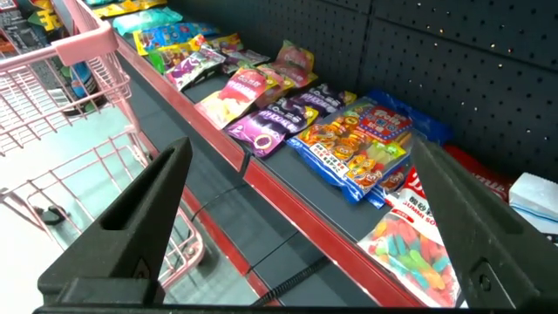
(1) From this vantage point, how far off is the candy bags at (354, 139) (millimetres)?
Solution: 465 mm
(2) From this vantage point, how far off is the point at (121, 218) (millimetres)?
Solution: 85 mm
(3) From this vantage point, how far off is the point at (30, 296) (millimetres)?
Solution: 852 mm
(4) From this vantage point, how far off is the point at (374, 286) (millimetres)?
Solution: 366 mm
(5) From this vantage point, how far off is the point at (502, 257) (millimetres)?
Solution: 72 mm
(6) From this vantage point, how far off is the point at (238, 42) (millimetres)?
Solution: 848 mm
